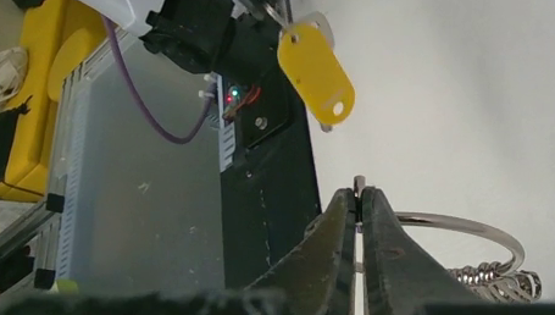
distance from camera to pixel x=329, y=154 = 49 cm
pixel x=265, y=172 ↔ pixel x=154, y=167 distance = 23 cm
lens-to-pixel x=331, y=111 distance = 22 cm
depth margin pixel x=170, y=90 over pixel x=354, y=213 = 65 cm
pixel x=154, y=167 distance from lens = 73 cm
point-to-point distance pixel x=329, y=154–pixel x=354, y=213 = 37 cm
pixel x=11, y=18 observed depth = 298 cm
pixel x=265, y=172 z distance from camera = 55 cm
